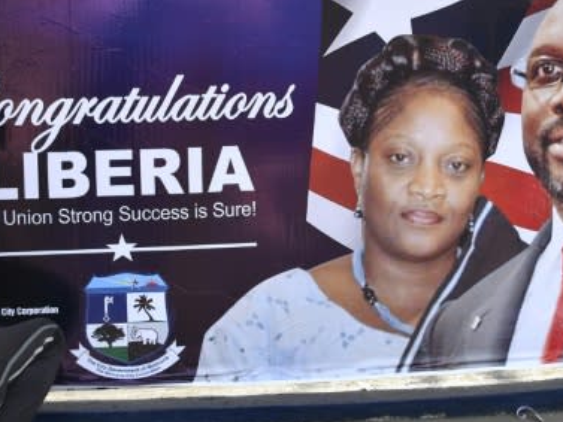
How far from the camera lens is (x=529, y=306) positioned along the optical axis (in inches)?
142

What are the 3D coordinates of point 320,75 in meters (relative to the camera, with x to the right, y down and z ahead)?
(0.13, -0.46, 3.30)

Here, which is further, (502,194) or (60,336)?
(502,194)

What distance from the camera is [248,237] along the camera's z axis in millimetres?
3350

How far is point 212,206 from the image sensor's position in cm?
331

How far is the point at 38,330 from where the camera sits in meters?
2.85

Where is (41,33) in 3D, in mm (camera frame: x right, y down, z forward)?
(-786, -581, 3106)

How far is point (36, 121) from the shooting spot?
3145 mm

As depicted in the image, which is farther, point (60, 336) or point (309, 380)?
point (309, 380)

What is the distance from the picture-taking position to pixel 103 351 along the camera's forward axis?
11.0ft

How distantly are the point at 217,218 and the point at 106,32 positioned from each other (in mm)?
730

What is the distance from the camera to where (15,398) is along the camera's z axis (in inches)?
109

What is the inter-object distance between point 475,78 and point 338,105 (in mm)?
497

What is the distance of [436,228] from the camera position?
3.46 m

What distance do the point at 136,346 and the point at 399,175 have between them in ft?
3.55

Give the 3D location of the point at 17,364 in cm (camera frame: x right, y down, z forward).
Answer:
(-75, 44, 276)

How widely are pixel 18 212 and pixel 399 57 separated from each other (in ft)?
4.58

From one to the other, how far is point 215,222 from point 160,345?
468 mm

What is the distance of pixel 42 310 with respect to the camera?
327 centimetres

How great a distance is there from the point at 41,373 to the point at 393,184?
135cm
